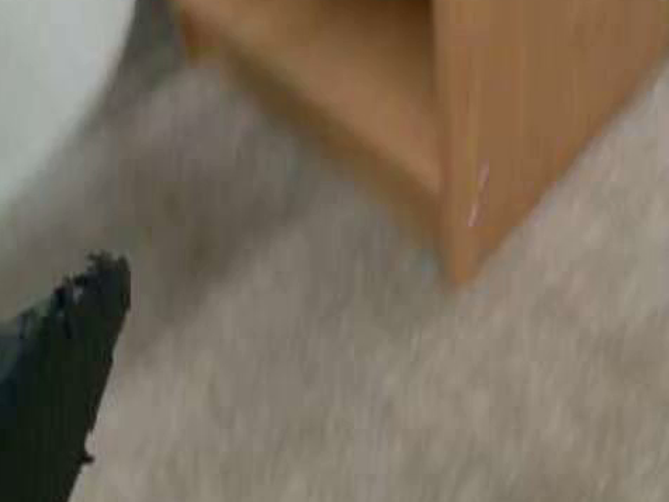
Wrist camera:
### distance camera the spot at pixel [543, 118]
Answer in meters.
approximately 0.522 meters

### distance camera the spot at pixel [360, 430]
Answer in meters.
approximately 0.463 meters

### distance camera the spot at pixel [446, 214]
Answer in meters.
approximately 0.495 meters

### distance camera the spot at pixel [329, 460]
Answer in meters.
approximately 0.454 meters

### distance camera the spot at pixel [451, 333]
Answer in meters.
approximately 0.497 meters

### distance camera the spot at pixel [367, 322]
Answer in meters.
approximately 0.515 meters

